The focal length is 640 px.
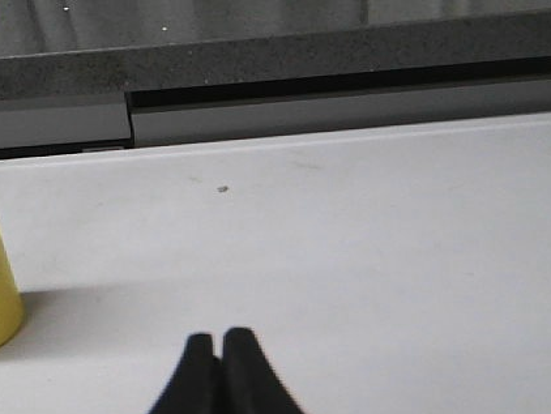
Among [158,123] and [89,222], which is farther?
[158,123]

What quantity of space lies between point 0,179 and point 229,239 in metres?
0.234

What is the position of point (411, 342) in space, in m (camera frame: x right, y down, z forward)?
(0.074, 0.074, 0.359)

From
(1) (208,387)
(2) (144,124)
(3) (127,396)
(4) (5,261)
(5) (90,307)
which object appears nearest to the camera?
(1) (208,387)

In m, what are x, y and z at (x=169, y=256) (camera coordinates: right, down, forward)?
(-0.074, 0.034, 0.440)

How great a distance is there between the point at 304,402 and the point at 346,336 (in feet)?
0.176

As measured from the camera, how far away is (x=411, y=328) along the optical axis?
369 mm

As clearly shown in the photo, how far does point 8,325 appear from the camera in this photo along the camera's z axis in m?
0.365

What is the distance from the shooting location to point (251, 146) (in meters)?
0.581

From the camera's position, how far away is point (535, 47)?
567 millimetres

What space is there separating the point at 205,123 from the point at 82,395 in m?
0.321

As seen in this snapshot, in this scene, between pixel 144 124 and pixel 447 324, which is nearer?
pixel 447 324

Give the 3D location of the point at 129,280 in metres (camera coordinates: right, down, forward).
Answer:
(-0.096, 0.048, 0.418)

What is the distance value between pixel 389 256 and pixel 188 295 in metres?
0.134

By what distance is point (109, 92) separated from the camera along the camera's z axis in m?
0.557

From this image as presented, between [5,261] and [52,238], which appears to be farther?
[52,238]

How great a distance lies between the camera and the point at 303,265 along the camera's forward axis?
424 millimetres

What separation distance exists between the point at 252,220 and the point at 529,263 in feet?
0.606

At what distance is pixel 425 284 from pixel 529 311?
0.058 meters

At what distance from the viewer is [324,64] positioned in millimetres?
559

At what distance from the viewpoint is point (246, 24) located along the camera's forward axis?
0.580 meters

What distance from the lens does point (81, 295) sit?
0.404m

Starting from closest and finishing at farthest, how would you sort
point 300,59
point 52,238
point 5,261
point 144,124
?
1. point 5,261
2. point 52,238
3. point 300,59
4. point 144,124
